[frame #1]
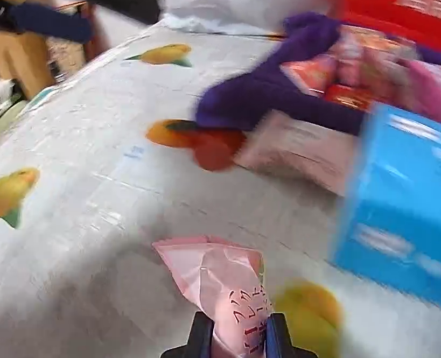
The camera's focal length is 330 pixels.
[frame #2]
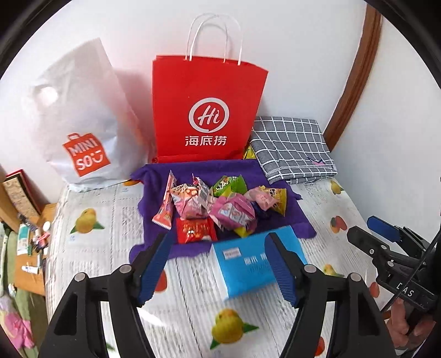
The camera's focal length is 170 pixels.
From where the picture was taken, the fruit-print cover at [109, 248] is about 26.2 cm away.
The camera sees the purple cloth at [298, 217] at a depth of 34.9 cm.
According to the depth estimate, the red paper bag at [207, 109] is 31.1 cm from the camera.
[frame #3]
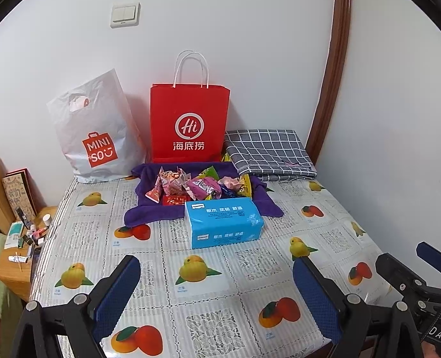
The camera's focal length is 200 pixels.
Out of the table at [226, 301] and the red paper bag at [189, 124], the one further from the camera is the red paper bag.
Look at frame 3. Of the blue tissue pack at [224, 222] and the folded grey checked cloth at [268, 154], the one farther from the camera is the folded grey checked cloth.
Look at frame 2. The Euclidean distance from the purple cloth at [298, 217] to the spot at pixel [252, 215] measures 12.7 cm.
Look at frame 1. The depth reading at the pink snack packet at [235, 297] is 10.1 cm.
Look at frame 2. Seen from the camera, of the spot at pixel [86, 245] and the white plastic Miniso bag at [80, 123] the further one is the spot at pixel [86, 245].
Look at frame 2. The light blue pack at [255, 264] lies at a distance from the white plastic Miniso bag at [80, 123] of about 37.6 cm.
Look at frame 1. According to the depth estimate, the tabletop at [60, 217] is 21.5 cm from the camera.
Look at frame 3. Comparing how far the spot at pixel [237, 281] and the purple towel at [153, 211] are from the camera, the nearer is the spot at pixel [237, 281].
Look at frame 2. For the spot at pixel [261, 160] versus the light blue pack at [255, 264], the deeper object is the spot at pixel [261, 160].
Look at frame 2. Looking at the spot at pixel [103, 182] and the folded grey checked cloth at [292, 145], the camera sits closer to the spot at pixel [103, 182].
